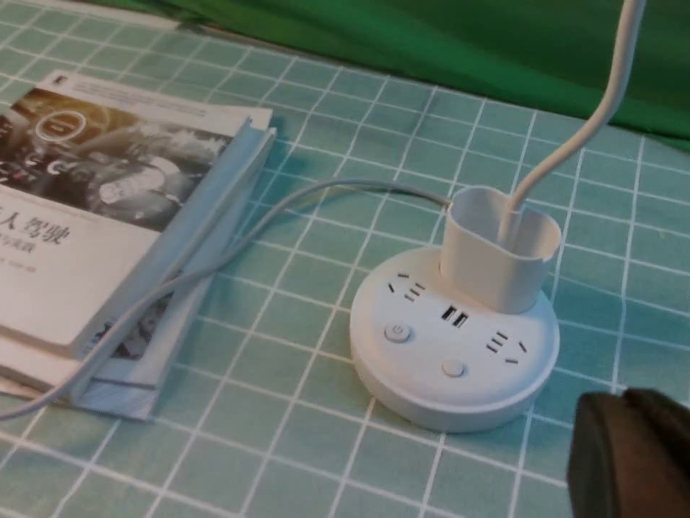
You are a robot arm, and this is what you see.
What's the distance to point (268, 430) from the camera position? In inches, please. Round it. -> approximately 16 in
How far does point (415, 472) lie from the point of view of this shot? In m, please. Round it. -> approximately 0.38 m
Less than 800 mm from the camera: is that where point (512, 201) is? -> yes
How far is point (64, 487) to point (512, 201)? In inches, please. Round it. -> approximately 12 in
